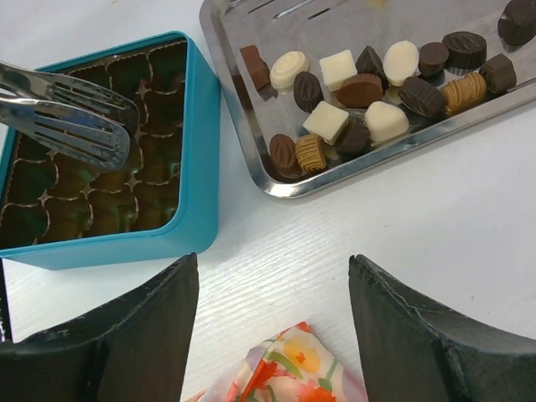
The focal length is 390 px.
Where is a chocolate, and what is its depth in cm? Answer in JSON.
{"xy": [365, 90], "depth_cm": 30.7}
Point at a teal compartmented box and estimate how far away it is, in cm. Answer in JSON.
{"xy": [166, 239], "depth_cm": 28.0}
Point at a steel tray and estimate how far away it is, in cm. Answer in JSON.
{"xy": [319, 23], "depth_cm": 36.4}
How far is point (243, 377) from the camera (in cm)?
24.7
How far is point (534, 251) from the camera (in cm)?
25.4
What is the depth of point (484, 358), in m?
0.053
